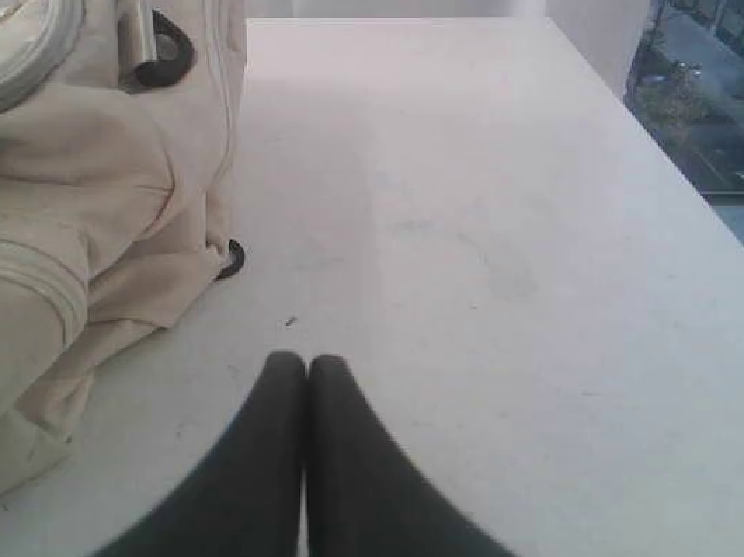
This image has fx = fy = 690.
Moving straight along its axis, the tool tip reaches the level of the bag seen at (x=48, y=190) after 14 cm.
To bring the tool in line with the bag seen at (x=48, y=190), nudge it left.
